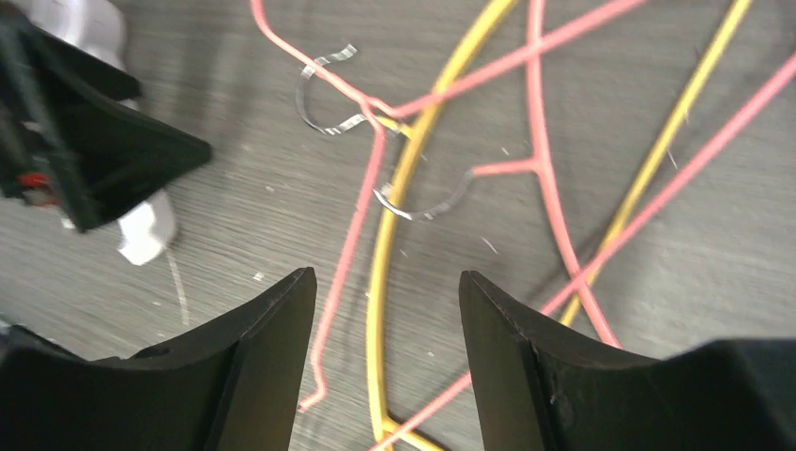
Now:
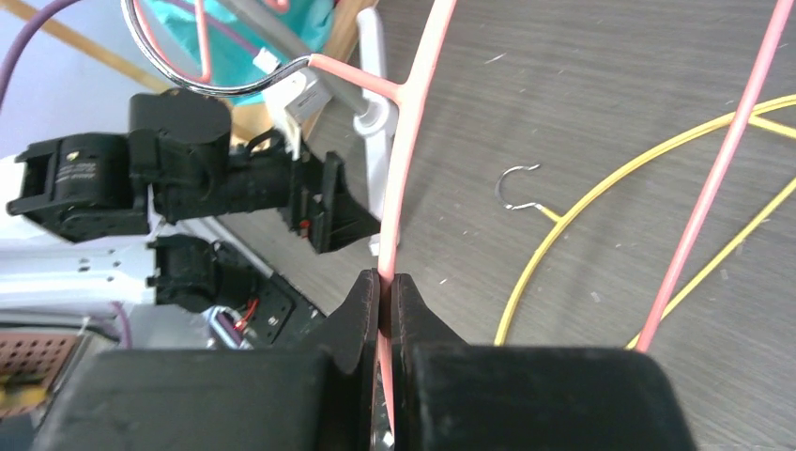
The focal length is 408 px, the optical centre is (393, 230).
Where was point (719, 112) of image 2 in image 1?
out of view
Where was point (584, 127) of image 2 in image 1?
out of view
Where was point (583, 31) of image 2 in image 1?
out of view
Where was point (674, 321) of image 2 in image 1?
[615, 254]
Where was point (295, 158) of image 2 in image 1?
out of view
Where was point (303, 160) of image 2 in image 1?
out of view
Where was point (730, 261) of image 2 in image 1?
[679, 134]
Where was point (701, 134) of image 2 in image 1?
out of view
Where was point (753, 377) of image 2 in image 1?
[743, 312]
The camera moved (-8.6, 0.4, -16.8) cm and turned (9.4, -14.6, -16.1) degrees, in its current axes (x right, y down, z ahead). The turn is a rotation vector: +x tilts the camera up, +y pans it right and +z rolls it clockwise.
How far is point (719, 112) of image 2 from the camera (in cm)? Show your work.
In image 1: out of view, so can't triangulate
Estimated depth ≈ 34.7 cm
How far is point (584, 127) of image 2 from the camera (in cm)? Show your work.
In image 1: out of view, so can't triangulate
Estimated depth ≈ 40.6 cm
